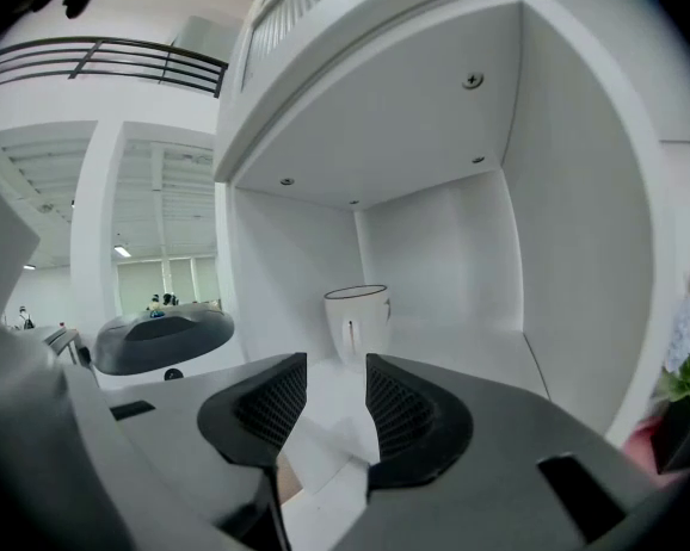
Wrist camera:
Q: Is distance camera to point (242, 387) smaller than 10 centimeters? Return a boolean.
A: True
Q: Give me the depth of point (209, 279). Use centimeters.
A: 481.3
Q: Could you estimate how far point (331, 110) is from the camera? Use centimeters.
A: 8.8
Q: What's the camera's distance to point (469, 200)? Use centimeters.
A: 21.9
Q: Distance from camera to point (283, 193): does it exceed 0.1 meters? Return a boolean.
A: True
